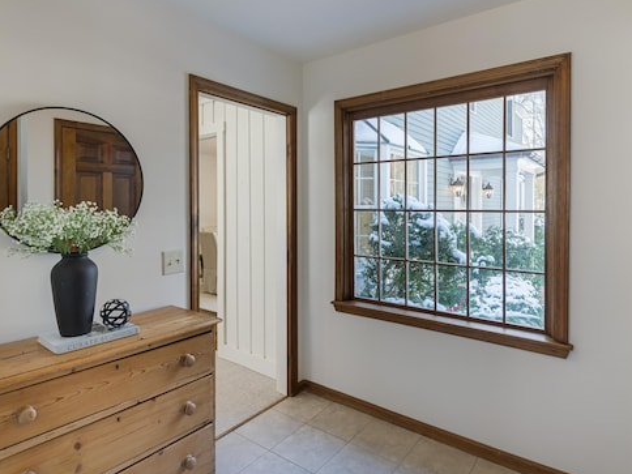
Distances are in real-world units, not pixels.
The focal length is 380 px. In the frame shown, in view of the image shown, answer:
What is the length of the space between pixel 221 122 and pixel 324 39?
4.53 ft

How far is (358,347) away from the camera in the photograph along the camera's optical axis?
2.67 metres

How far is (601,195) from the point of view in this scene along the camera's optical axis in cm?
175

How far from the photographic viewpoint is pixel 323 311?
286 cm

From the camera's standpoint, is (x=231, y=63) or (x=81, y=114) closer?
(x=81, y=114)

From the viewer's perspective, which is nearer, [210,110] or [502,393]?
[502,393]

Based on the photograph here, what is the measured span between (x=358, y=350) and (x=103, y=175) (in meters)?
1.89

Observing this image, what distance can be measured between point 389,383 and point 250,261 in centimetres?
155

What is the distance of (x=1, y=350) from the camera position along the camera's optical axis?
1.47 m

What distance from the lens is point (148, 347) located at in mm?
1589

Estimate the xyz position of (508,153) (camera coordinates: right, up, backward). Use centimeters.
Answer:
(109, 47, -208)

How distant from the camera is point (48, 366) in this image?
4.31ft

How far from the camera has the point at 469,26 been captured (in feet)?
6.88

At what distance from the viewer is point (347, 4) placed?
2.01 metres

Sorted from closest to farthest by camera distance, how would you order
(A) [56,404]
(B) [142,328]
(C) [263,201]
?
(A) [56,404], (B) [142,328], (C) [263,201]

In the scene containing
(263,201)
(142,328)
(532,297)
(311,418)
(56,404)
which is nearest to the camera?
(56,404)

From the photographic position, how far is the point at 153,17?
199 centimetres

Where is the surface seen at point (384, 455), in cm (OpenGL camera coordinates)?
(40, -127, -220)

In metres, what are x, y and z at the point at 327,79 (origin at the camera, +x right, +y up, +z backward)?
(0.09, 1.15, -2.73)

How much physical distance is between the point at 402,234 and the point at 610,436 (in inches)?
58.6

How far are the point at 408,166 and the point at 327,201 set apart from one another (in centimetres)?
64

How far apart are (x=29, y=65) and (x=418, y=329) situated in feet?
7.76

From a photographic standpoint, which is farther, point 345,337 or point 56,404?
point 345,337
